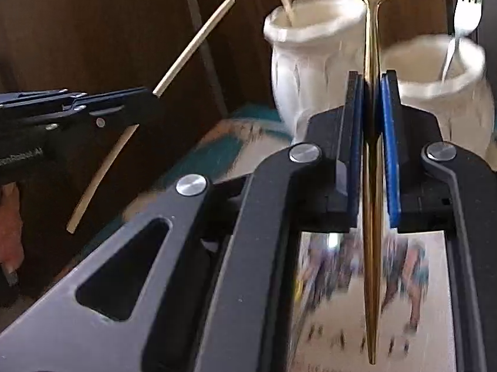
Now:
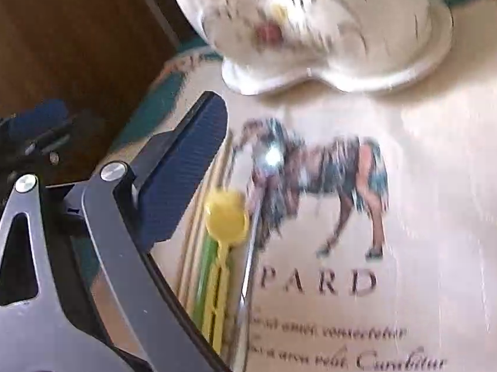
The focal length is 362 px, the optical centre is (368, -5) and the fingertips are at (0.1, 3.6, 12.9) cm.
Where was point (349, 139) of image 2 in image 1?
[399, 239]
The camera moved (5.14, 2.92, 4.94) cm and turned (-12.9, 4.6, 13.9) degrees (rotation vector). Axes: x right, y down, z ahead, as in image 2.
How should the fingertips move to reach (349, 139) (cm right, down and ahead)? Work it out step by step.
Same point in image 1: (399, 239)
Lens distortion: too large to triangulate
Depth ≈ 20.7 cm
Right of the camera ≈ -1.1 cm
Down from the camera ≈ 8.8 cm
Offset = (right, down, depth) − fingertips = (-1.1, 8.8, 20.7) − (0.1, 3.6, 12.9) = (-1.2, 5.2, 7.8) cm
Between the fingers? no
